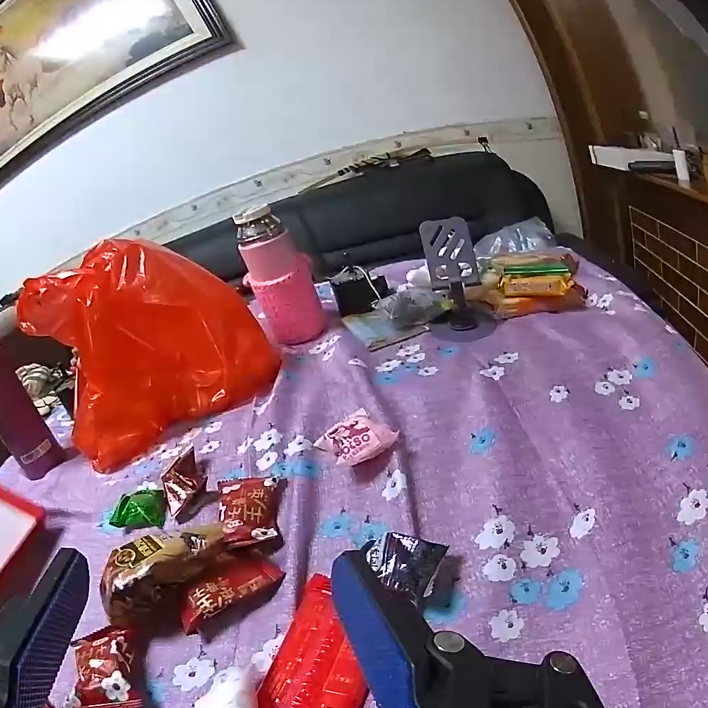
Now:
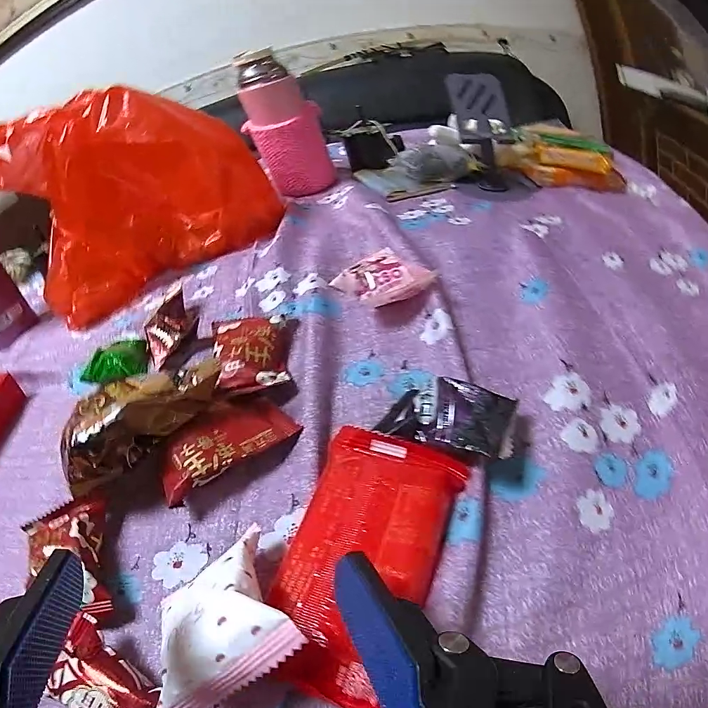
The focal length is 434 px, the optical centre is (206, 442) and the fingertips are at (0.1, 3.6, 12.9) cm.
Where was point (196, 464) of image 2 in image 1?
[205, 604]
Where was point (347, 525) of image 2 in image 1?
[312, 647]
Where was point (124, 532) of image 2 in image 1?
[151, 650]
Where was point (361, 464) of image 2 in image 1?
[325, 603]
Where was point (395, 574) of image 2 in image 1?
[343, 679]
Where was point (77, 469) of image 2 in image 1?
[117, 608]
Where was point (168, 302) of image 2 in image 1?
[181, 459]
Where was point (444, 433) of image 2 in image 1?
[387, 578]
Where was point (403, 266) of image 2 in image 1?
[371, 430]
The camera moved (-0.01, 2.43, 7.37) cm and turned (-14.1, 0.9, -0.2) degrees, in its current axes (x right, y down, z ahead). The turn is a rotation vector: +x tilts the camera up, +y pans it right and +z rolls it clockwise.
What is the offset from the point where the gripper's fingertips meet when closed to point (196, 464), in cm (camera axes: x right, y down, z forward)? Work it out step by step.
Match in image 1: (205, 604)
Lens distortion: too large to triangulate
Estimated depth ≈ 19.6 cm
Right of the camera = (x − centre x) × depth / focal length = (196 − 206) × 19.6 / 434 = -0.5 cm
Down from the camera = (y − centre y) × depth / focal length = (464 − 442) × 19.6 / 434 = 1.0 cm
Offset = (right, down, depth) − fingertips = (-0.5, 1.0, 19.6) − (0.1, 3.6, 12.9) = (-0.6, -2.6, 6.7) cm
Between the fingers? no
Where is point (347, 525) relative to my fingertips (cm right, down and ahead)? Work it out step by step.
Match in image 1: (312, 647)
Lens distortion: too large to triangulate
Estimated depth ≈ 15.3 cm
Right of the camera ≈ 5.2 cm
Down from the camera ≈ 3.1 cm
Offset = (right, down, depth) − fingertips = (5.2, 3.1, 15.3) − (0.1, 3.6, 12.9) = (5.1, -0.5, 2.4) cm
Between the fingers? no
